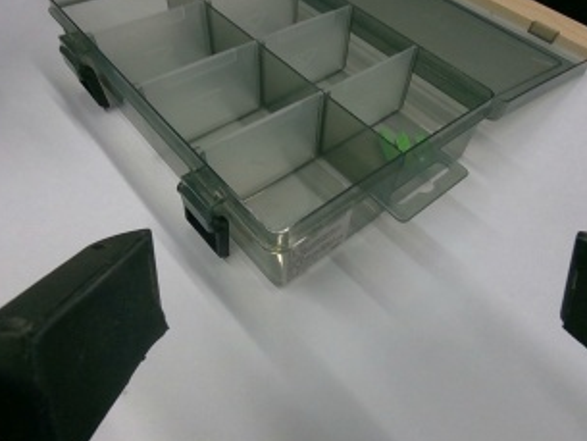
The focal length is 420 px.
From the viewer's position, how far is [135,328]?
0.081 meters

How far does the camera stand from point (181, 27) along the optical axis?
8.97 inches

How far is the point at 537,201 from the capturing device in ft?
0.664

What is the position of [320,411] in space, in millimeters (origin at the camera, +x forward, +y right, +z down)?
(145, 10, 66)

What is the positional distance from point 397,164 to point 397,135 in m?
0.070

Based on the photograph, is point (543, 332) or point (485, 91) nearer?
point (543, 332)

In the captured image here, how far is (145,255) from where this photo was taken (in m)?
0.084

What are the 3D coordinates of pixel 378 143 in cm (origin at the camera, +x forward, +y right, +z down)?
(17.1, 3.5, -3.2)

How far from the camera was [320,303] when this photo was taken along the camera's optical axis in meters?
0.169

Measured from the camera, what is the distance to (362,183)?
0.154 m

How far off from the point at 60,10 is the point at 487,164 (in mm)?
231

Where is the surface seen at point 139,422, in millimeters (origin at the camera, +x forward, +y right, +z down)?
(143, -51, 67)

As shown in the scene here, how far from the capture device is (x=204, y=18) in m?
0.232

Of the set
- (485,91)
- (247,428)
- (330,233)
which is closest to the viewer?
(247,428)

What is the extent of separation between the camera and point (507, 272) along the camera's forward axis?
0.178 meters

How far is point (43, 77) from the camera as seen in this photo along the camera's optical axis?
0.249 metres

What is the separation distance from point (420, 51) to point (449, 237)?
0.096 metres

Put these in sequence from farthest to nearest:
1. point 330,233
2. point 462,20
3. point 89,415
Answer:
point 462,20 → point 330,233 → point 89,415

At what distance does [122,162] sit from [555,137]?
23.6 centimetres

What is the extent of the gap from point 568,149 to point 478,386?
0.153 metres

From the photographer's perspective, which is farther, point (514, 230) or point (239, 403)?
point (514, 230)

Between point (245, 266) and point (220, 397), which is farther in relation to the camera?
point (245, 266)

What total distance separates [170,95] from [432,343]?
6.10 inches
